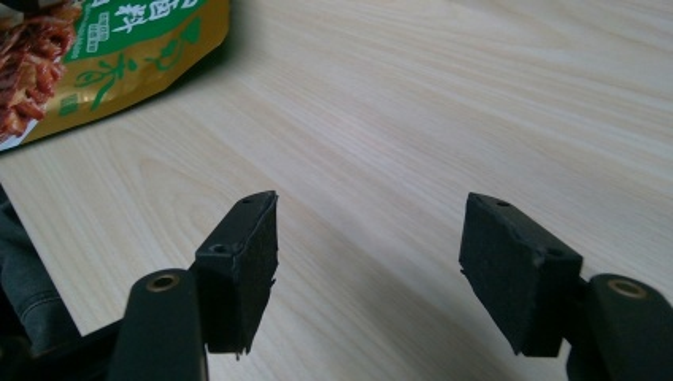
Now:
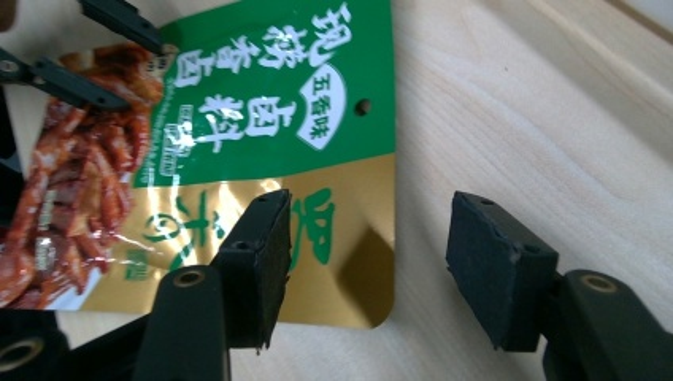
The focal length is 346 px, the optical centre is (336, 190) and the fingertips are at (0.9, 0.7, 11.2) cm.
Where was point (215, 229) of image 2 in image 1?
[130, 67]
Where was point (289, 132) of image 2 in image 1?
[176, 9]
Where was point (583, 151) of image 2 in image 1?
out of view
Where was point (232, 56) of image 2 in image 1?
out of view
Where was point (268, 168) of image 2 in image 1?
[164, 29]
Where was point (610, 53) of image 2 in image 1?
out of view
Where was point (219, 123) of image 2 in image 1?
[130, 18]
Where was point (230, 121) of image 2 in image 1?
[138, 16]
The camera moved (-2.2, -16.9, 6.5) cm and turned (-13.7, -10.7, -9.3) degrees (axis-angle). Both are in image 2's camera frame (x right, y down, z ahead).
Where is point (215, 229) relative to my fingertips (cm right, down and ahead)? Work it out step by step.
Match in image 1: (130, 67)
Lens distortion: small
Without the rotation = (130, 67) rotated by (13.7, 10.7, 9.3) degrees = (219, -50)
Parallax in y = -50 - 229 = -279 px
Pixels from centre = -50 - 190 = -240 px
Depth = (focal length * move down - pixels from centre * move ahead) / parallax = (346 * (-16.9) - (-240) * 6.5) / (-279) = (-5847.4 - (-1560)) / (-279) = -4287.4 / (-279) = 15.4 cm
Right of the camera = (x - centre x) * depth / focal length = (215 - 336) * 15.4 / 346 = -5.4 cm
Down from the camera = (y - centre y) * depth / focal length = (229 - 190) * 15.4 / 346 = 1.7 cm
Offset = (right, down, depth) - fingertips = (-5.4, 1.7, 15.4) - (0.9, 0.7, 11.2) = (-6.3, 1.0, 4.2) cm
If I closed now, would that point be between the fingertips? no
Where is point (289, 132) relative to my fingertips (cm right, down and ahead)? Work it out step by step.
Match in image 1: (176, 9)
Lens distortion: small
Without the rotation = (176, 9) rotated by (13.7, 10.7, 9.3) degrees = (269, -119)
Parallax in y = -119 - 132 = -251 px
Pixels from centre = -119 - 190 = -309 px
Depth = (focal length * move down - pixels from centre * move ahead) / parallax = (346 * (-16.9) - (-309) * 6.5) / (-251) = (-5847.4 - (-2008.5)) / (-251) = -3838.9 / (-251) = 15.3 cm
Right of the camera = (x - centre x) * depth / focal length = (289 - 336) * 15.3 / 346 = -2.1 cm
Down from the camera = (y - centre y) * depth / focal length = (132 - 190) * 15.3 / 346 = -2.6 cm
Offset = (right, down, depth) - fingertips = (-2.1, -2.6, 15.3) - (0.9, 0.7, 11.2) = (-3.0, -3.3, 4.1) cm
If I closed now, would that point be between the fingertips? no
